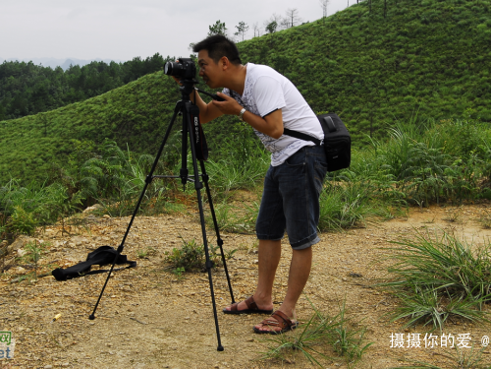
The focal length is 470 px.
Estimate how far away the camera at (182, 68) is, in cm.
266.2
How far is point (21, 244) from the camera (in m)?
4.316
